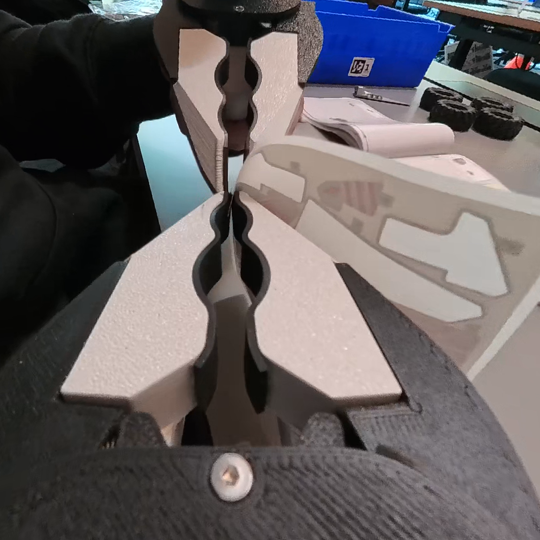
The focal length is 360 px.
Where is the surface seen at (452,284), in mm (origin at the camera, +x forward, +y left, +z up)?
(106, -49, -3)

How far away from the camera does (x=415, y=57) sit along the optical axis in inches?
23.52

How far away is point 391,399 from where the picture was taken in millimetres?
70

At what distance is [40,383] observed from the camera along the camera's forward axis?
64mm

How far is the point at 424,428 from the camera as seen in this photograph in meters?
0.066

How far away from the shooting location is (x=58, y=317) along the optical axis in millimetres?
75

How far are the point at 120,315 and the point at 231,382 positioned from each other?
0.107 meters

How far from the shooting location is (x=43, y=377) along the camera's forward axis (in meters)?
0.065

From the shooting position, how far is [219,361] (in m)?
0.182

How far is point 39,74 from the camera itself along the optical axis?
0.829 feet

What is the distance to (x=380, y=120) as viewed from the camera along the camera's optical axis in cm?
48.3

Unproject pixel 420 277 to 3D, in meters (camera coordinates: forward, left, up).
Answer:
(0.110, -0.042, -0.001)

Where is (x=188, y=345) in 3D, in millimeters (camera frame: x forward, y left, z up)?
(74, 17, -14)

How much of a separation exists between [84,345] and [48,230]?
5.96 inches

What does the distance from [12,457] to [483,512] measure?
0.069m
